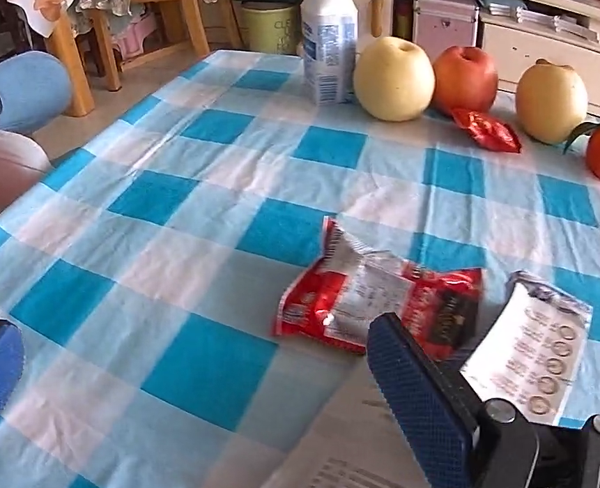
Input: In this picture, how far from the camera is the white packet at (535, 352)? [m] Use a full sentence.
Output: Seen from the camera, the white packet at (535, 352) lies at a depth of 0.184 meters.
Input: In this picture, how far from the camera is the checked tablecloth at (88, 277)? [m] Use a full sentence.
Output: Seen from the camera, the checked tablecloth at (88, 277) lies at a depth of 0.258 meters.
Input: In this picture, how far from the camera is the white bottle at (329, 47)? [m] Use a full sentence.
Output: Seen from the camera, the white bottle at (329, 47) lies at a depth of 0.379 meters.
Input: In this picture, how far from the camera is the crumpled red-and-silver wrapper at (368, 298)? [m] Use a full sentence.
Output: Seen from the camera, the crumpled red-and-silver wrapper at (368, 298) lies at a depth of 0.234 meters.
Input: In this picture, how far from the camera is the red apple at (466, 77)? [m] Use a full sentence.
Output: Seen from the camera, the red apple at (466, 77) lies at a depth of 0.373 meters.
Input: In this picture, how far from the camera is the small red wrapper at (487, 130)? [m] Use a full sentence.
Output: Seen from the camera, the small red wrapper at (487, 130) lies at a depth of 0.355 meters.
